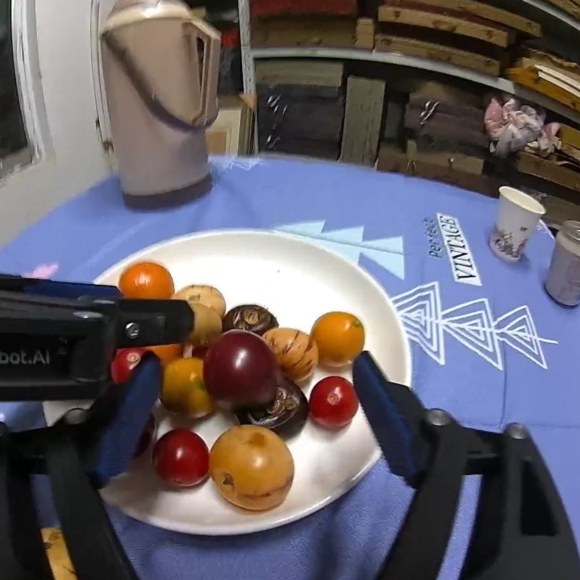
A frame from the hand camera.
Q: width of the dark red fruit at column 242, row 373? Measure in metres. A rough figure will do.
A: Somewhere near 0.04 metres.
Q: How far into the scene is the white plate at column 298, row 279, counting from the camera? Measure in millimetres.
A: It's roughly 276 millimetres from the lens.
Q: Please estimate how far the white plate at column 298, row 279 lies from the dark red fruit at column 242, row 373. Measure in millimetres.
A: 148 millimetres
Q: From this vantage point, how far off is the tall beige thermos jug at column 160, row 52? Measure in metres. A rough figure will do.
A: Somewhere near 0.32 metres.
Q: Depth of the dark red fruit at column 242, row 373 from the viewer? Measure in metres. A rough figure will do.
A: That's 0.14 metres.
